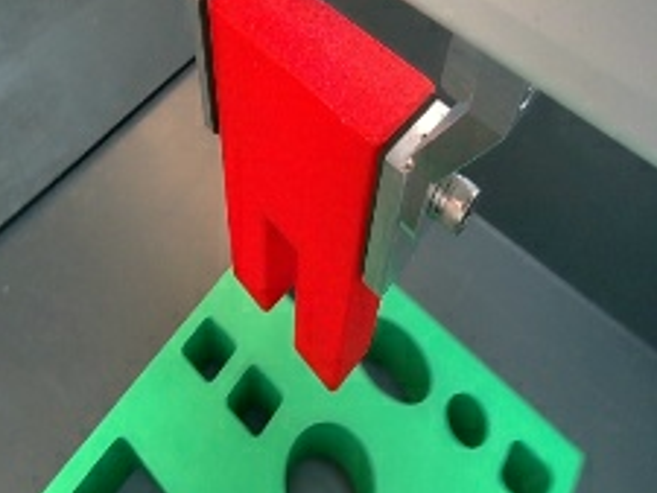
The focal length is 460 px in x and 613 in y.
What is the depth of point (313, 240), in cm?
14.4
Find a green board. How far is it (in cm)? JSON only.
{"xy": [442, 465], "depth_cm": 26.8}
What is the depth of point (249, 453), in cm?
26.5
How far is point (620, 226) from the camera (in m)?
0.345
